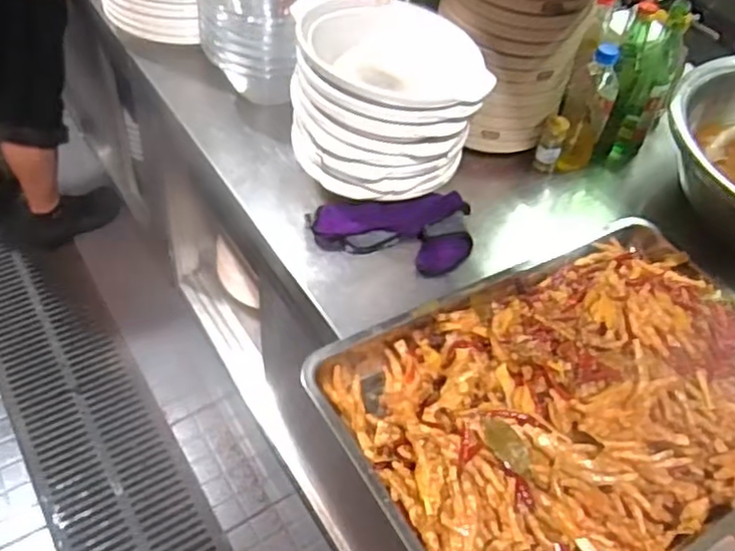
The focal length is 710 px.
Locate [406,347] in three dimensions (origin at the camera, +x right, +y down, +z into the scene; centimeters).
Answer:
(4.9, 9.0, 88.3)

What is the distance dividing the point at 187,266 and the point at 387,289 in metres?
0.891

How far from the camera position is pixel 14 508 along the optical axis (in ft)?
5.124

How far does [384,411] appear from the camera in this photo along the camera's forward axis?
81.6cm

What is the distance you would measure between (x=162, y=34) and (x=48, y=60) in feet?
1.851

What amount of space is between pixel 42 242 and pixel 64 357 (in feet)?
1.396

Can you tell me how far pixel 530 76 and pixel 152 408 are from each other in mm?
1215

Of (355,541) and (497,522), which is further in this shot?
(355,541)

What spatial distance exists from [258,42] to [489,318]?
65.7 cm

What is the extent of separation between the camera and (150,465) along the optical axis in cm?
165.9

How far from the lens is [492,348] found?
0.806 metres

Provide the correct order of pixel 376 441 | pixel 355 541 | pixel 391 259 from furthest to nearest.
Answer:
pixel 355 541
pixel 391 259
pixel 376 441

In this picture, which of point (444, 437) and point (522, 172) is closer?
point (444, 437)

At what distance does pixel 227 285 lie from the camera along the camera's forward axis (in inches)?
65.75

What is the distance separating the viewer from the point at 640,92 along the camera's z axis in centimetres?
121.8

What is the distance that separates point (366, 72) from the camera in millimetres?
1035

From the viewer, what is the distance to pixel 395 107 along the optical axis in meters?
0.951

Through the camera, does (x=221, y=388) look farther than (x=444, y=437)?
Yes

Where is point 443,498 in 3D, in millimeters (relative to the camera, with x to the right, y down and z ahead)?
(78, 226, 722)

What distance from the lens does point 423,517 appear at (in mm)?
731

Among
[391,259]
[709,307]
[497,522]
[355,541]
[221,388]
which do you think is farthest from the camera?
[221,388]

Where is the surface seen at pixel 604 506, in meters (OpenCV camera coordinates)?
(0.253, 0.246, 0.755)

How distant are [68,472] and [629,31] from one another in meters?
1.471
